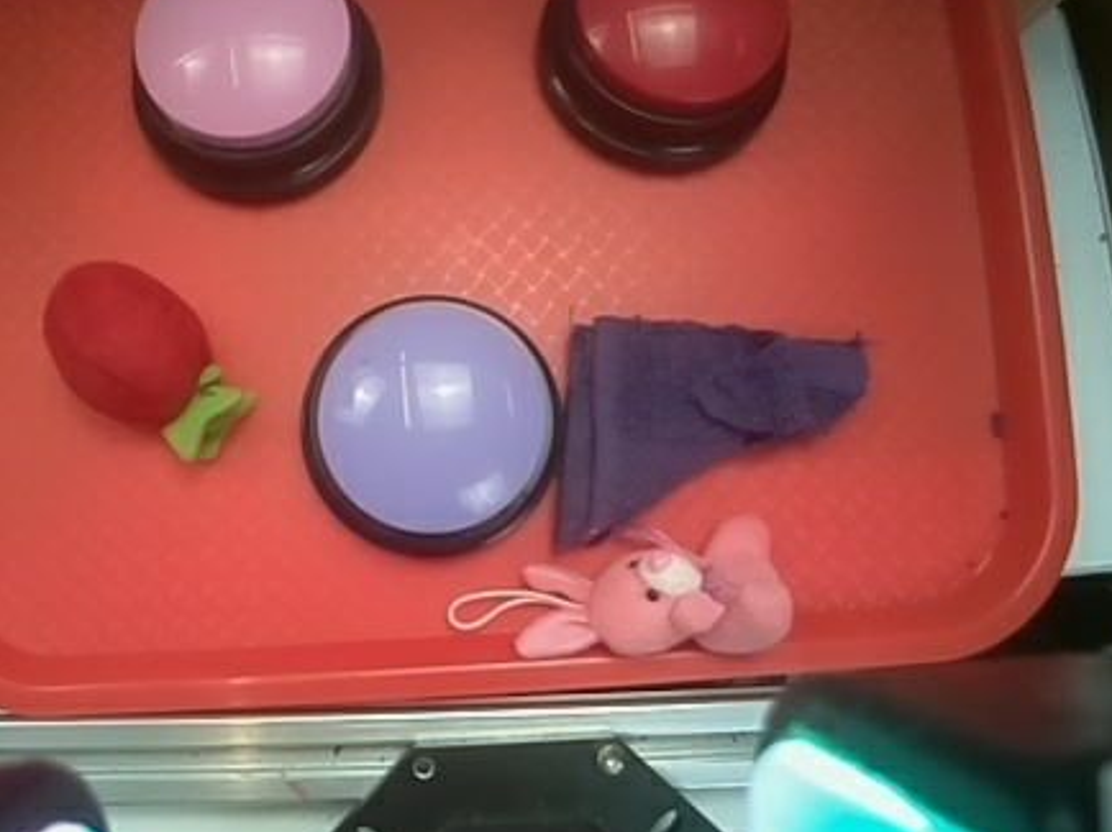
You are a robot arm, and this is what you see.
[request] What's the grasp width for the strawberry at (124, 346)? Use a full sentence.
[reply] The estimated width of the strawberry at (124, 346) is 4 centimeters.
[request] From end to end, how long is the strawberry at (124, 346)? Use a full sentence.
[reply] The overall length of the strawberry at (124, 346) works out to 7 centimeters.
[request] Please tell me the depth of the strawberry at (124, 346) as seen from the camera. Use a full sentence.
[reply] In this image, the depth of the strawberry at (124, 346) is roughly 26 centimeters.
